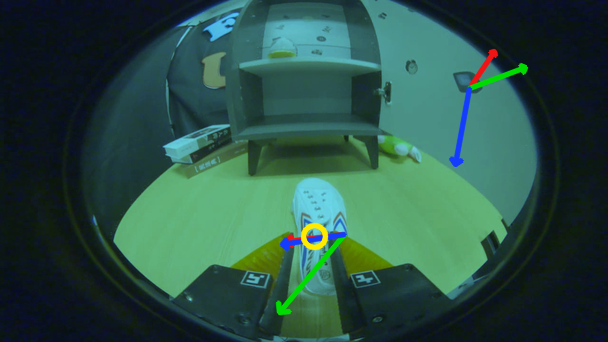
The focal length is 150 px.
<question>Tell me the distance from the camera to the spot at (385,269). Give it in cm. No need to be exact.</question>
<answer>around 6 cm</answer>
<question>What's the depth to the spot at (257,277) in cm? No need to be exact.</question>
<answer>around 6 cm</answer>
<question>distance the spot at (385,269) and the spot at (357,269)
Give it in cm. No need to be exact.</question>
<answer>around 2 cm</answer>
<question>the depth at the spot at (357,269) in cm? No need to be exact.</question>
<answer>around 7 cm</answer>
